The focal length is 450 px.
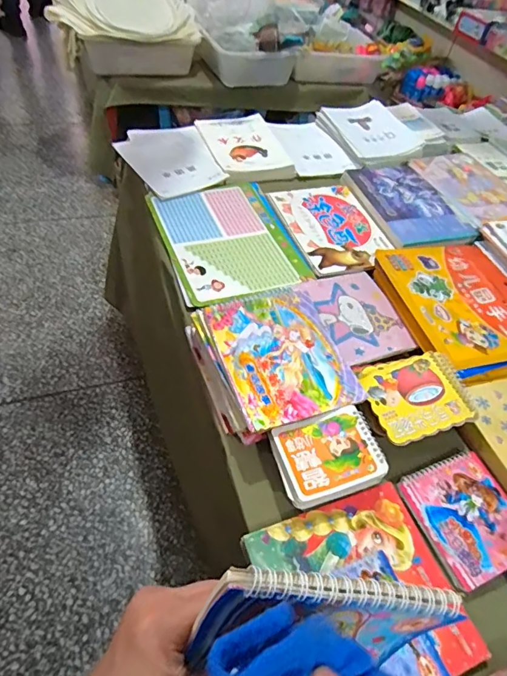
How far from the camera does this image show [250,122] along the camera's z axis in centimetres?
119.8

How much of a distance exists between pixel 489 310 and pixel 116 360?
1001 millimetres

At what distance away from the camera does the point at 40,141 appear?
6.852 feet

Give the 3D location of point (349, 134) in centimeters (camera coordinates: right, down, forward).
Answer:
(26.3, -56.1, 123.5)

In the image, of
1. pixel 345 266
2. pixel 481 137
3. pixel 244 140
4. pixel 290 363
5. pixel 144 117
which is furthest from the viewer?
pixel 144 117

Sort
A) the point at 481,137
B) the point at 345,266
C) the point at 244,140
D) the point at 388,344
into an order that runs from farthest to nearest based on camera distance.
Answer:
the point at 481,137 > the point at 244,140 > the point at 345,266 > the point at 388,344

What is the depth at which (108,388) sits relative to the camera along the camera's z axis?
4.224 feet

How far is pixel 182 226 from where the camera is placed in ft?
3.117

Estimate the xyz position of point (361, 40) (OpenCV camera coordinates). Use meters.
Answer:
(0.480, -1.318, 1.987)

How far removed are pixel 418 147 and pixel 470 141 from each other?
0.253 metres

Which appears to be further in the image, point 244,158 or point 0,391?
point 0,391

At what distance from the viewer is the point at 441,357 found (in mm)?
702

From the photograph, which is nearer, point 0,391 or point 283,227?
point 283,227

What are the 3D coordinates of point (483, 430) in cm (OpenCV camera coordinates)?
(34.3, 13.8, 67.0)

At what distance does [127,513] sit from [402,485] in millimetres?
709

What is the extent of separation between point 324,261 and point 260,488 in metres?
0.484

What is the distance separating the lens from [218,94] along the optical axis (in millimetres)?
1753

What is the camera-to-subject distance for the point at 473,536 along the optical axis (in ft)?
1.919

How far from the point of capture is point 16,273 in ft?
5.065

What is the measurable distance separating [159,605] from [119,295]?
113.3cm

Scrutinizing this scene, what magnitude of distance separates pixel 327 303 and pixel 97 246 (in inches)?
45.56

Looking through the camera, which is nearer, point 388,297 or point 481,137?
point 388,297

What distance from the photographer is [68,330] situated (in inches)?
55.17
